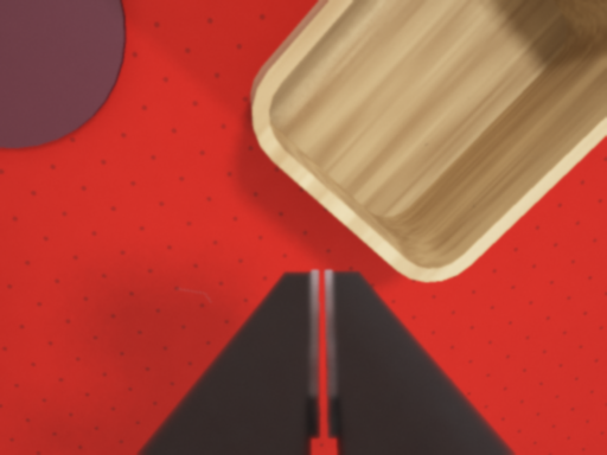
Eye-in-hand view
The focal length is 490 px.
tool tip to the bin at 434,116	141 millimeters.
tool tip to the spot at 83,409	199 millimeters.
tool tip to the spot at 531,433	244 millimeters.
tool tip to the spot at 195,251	140 millimeters.
